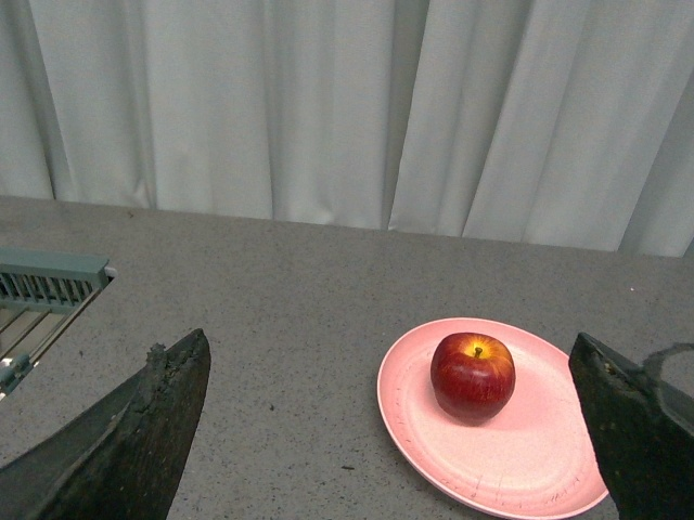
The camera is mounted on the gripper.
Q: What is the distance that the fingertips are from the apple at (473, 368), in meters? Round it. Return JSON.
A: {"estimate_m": 0.31}
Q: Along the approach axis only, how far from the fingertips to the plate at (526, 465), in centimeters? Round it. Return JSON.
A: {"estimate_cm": 16}
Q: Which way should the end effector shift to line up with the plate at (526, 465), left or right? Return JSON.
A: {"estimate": "right"}
